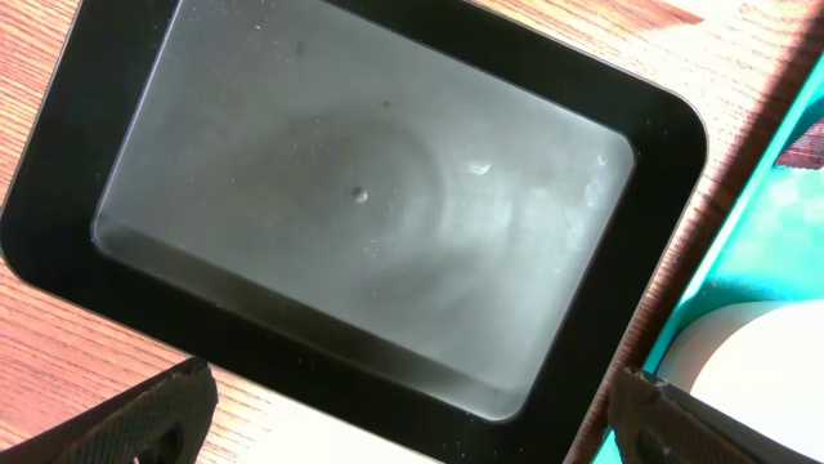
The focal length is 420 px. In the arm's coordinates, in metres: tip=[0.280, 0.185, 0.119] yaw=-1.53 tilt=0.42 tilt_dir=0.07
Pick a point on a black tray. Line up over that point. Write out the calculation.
Black tray: at (56, 258)
Going straight down, the gripper lands at: (414, 287)
Offset right in the picture ≈ -0.173 m
Offset up in the picture ≈ 0.016 m
Picture right, in the arm's axes = (cos(yaw), sin(yaw)) = (cos(-1.53), sin(-1.53)) = (0.041, -0.999)
Picture up, in the arm's axes = (-sin(yaw), cos(yaw)) = (0.999, 0.041)
Move = offset right × picture right + offset up × picture up = -0.173 × (0.041, -0.999) + 0.016 × (0.999, 0.041) = (0.009, 0.173) m
Goal = tip + move = (0.280, 0.185) + (0.009, 0.173) = (0.289, 0.358) m
Length of the move = √(0.009² + 0.173²) = 0.173 m
Lined up already (within 0.02 m)? 0.173 ≥ 0.02, so no
